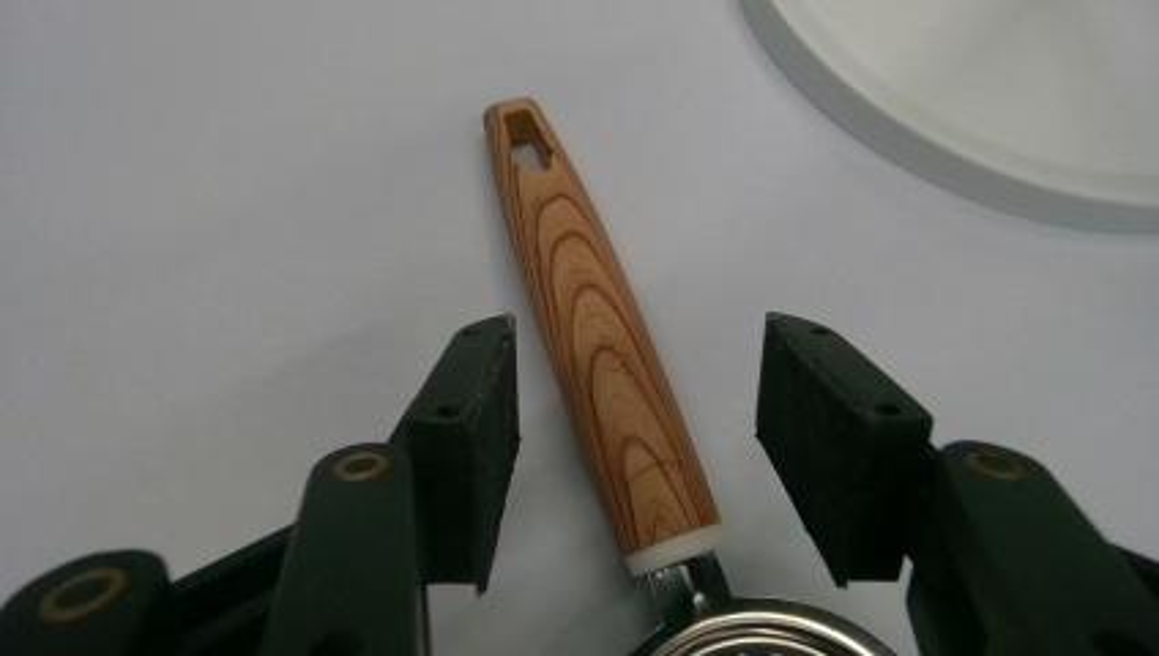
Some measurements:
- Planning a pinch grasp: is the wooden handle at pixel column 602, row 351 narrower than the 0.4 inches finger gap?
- nope
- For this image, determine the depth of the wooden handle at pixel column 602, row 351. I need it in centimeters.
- 15.0 centimeters
